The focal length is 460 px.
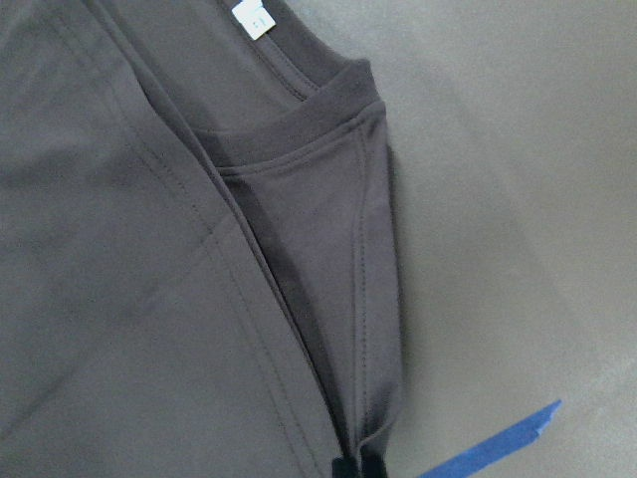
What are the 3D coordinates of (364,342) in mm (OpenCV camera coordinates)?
(18, 42, 187)

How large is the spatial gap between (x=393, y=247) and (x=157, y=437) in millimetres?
142

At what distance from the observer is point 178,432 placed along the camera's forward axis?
21.5cm

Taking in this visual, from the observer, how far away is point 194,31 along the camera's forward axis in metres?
0.212

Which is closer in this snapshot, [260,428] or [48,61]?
[260,428]

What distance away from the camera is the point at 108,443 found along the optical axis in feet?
0.731

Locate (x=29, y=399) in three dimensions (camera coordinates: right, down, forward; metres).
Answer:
(-0.146, 0.082, 0.231)

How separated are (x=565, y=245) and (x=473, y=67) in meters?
0.083

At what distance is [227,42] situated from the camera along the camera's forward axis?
0.210m

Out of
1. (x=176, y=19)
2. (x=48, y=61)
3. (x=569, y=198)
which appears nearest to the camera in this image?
(x=569, y=198)

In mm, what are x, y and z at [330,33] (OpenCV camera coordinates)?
(5, -90, 202)

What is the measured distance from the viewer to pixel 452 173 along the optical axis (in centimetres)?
19.6

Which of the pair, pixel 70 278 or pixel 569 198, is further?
pixel 70 278

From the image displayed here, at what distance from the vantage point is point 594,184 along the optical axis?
7.34 inches

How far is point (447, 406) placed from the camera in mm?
197

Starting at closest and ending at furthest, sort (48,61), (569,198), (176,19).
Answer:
(569,198), (176,19), (48,61)

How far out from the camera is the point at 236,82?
211 millimetres

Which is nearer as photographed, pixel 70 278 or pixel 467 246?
pixel 467 246

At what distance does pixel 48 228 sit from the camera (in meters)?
0.233

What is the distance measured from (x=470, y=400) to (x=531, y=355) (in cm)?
3.2

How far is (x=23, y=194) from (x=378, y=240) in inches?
7.14

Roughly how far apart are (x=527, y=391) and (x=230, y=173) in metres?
0.160

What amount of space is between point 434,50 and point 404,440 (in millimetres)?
169
